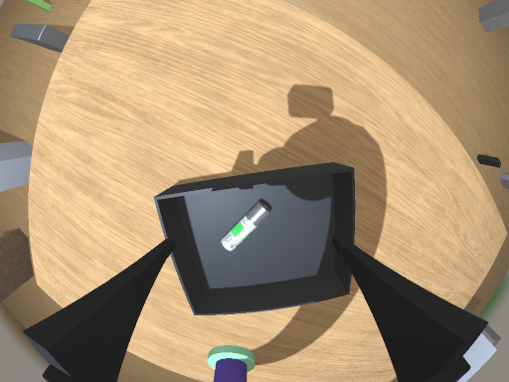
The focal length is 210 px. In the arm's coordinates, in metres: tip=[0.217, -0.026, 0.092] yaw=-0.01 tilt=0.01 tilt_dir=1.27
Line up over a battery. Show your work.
Battery: at (246, 226)
Where the gripper would land: (252, 194)
Gap right in the picture ≈ -0.008 m
Gap up in the picture ≈ -0.030 m
Picture right, in the arm's axes = (cos(yaw), sin(yaw)) = (cos(-0.01), sin(-0.01)) = (1.000, -0.010)
Picture up, in the arm's axes = (-sin(yaw), cos(yaw)) = (0.010, 1.000)
Move = gap right × picture right + gap up × picture up = -0.008 × (1.000, -0.010) + (-0.030) × (0.010, 1.000) = (-0.008, -0.030) m
Target = tip + move = (0.217, -0.026) + (-0.008, -0.030) = (0.209, -0.056) m
Length of the move = √((-0.008)² + (-0.030)²) = 0.031 m
Already lined up (within 0.02 m)? 0.031 ≥ 0.02, so no
